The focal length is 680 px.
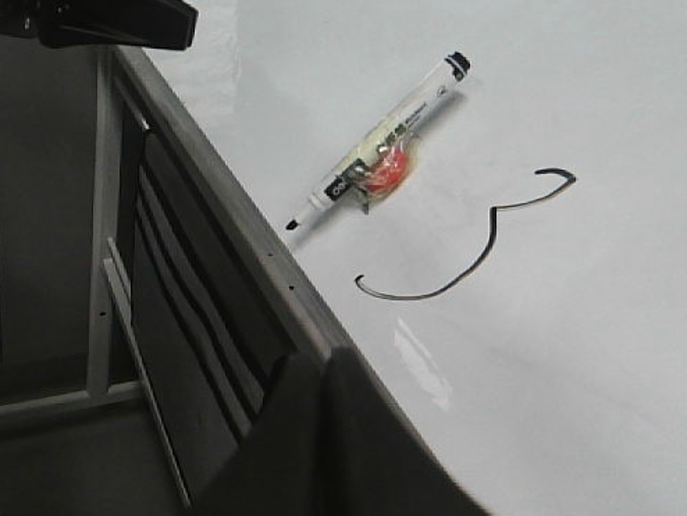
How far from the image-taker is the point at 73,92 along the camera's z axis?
98.8 centimetres

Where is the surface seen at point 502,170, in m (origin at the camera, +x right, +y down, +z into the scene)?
(0.083, -0.046, 0.354)

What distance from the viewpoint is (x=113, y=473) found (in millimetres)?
1282

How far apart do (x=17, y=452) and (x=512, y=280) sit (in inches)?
48.79

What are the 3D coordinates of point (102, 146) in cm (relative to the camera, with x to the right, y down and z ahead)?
(-34.6, -15.9, 96.1)

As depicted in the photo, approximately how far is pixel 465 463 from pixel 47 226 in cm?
99.5

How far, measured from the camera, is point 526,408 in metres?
0.293

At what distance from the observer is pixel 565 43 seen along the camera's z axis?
0.371m

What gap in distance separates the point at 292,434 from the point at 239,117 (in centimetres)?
44.2

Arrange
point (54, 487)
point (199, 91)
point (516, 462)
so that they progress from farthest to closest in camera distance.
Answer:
point (54, 487) > point (199, 91) > point (516, 462)

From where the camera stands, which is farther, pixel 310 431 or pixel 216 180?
pixel 216 180

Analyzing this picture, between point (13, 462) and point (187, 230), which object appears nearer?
point (187, 230)

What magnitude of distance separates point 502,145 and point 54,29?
237 millimetres

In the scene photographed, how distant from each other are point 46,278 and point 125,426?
0.360 metres

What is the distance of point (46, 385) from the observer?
132.7cm

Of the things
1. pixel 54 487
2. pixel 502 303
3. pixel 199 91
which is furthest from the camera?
pixel 54 487

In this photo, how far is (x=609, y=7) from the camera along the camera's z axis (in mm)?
365

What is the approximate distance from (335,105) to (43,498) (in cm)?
107.5

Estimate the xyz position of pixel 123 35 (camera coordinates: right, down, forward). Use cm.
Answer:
(-11.3, -11.4, 34.2)

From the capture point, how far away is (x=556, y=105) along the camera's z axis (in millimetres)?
356

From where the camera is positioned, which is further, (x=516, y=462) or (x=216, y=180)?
(x=216, y=180)

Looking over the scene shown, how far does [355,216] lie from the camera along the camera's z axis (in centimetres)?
39.2

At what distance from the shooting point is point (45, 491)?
4.058 feet
